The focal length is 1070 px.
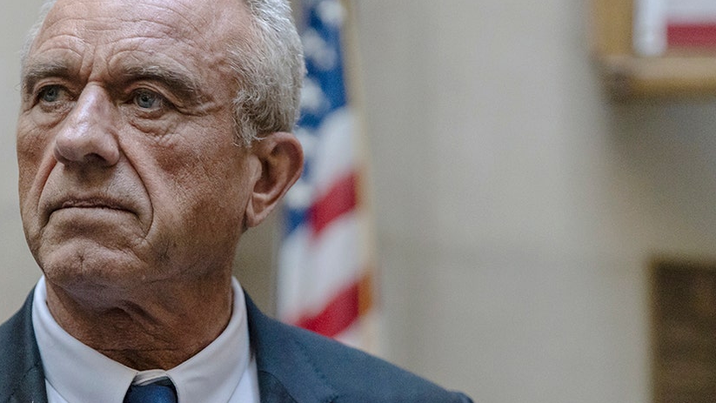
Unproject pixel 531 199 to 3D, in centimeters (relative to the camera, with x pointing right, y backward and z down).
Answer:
(85, -532, -1)

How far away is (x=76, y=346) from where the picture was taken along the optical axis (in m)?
2.06

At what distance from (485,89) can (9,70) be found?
2.67 meters

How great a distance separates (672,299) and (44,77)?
160 inches

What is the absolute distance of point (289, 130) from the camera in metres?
2.46

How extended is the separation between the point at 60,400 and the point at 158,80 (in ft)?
2.14

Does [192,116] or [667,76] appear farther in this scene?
[667,76]

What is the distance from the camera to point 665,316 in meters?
5.44

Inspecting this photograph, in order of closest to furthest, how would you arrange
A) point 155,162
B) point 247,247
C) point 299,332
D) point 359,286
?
point 155,162 < point 299,332 < point 359,286 < point 247,247

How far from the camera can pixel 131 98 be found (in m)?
2.08

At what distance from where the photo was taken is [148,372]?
6.90 feet

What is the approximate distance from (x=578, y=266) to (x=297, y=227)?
176 centimetres

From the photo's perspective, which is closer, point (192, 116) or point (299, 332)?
point (192, 116)

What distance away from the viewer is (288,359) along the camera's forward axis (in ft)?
7.76

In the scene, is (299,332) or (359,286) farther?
(359,286)

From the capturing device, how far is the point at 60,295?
209cm

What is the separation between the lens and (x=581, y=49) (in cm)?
541

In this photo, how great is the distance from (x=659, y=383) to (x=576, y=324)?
0.51 m

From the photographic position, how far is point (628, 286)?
215 inches

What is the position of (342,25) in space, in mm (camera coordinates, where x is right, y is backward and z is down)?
(-65, -4392, -724)

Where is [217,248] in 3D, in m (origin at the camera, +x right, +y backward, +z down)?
(-0.29, -2.19, 0.10)

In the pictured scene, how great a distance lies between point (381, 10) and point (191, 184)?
333cm

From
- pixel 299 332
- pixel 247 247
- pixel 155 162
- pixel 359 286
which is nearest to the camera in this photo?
pixel 155 162
